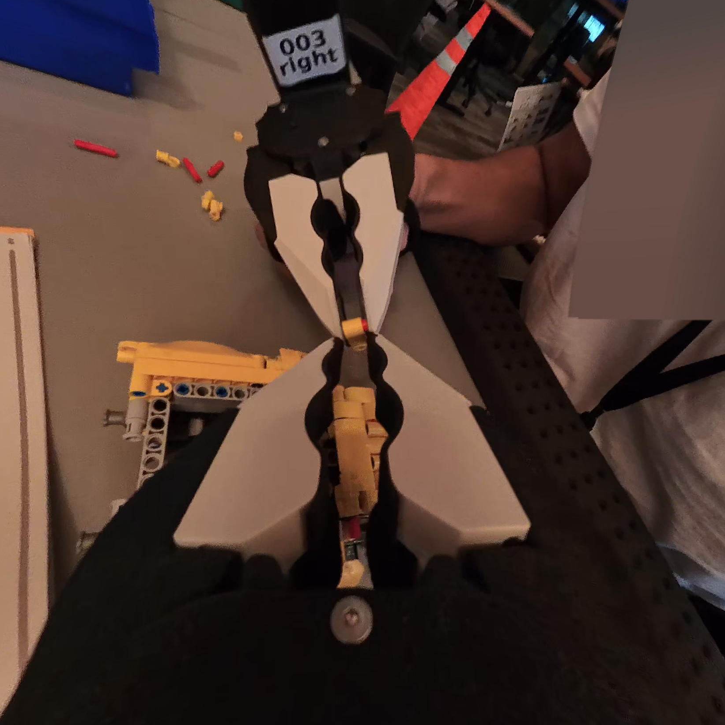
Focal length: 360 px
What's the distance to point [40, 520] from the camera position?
0.136 metres
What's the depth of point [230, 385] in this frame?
0.165 metres
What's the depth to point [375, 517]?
0.176 metres
